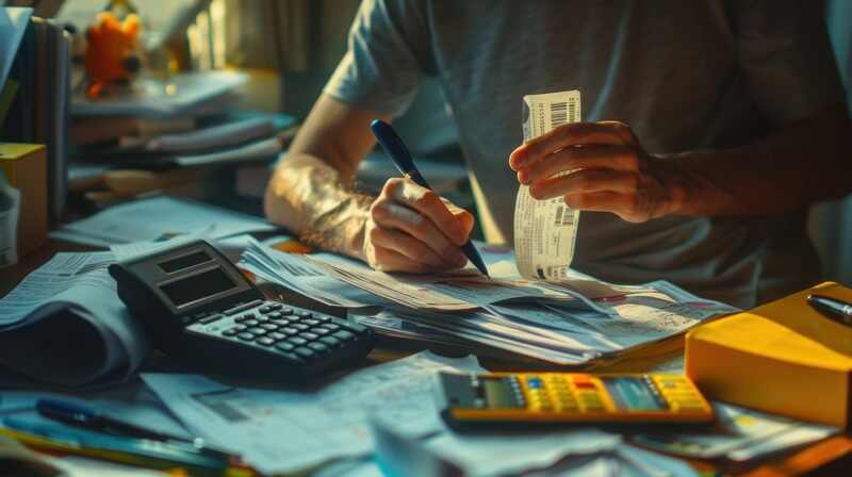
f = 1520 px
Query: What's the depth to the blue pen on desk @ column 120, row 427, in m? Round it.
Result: around 0.96 meters
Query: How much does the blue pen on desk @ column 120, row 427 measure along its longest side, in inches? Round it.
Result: around 5 inches
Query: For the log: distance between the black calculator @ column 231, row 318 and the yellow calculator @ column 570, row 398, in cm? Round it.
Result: around 26 centimeters
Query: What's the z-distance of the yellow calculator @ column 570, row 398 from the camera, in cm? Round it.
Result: around 95 centimeters
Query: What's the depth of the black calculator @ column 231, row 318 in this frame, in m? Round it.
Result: around 1.08 meters
